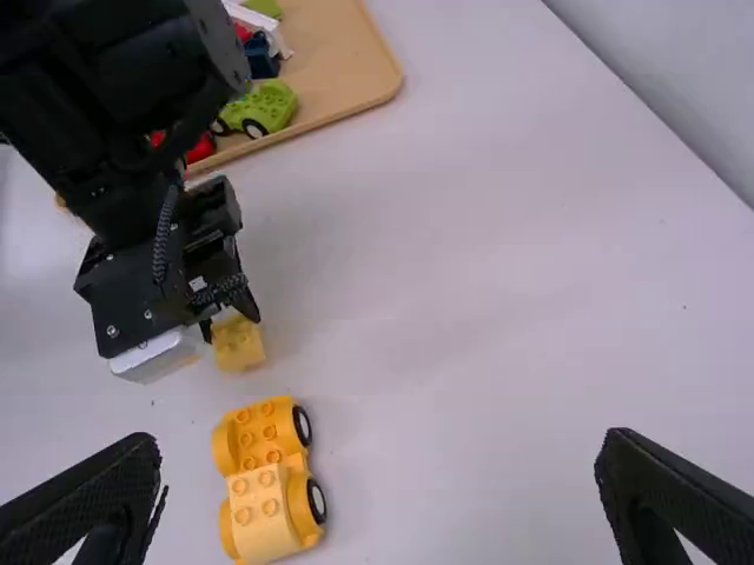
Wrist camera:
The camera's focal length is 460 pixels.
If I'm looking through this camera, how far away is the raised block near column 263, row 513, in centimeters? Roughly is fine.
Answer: 26 cm
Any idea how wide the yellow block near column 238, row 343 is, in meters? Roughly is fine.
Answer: 0.04 m
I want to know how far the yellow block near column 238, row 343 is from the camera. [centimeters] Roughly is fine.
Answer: 33 cm
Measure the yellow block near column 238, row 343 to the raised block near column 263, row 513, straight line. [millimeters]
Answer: 121 mm
